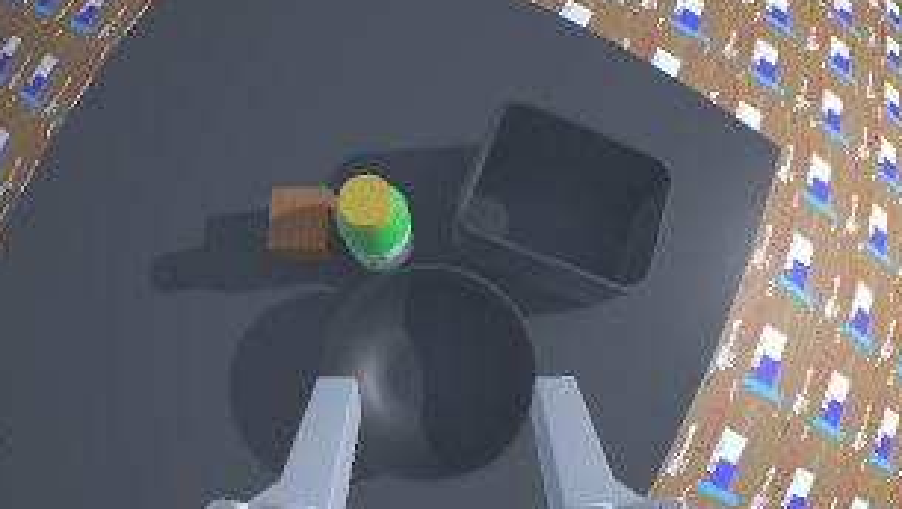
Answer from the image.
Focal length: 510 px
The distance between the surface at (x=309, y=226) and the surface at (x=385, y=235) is 7.2 cm.
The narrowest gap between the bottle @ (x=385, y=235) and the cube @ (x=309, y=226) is 1.2 cm.
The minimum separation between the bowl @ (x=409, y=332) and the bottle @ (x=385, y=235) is 0.9 cm.
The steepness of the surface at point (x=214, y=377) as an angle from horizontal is 0 degrees.
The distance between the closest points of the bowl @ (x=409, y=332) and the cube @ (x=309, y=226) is 3.9 cm.
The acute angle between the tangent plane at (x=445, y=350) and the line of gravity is 89 degrees.
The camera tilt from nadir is 12 degrees.
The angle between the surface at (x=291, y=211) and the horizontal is 0 degrees.
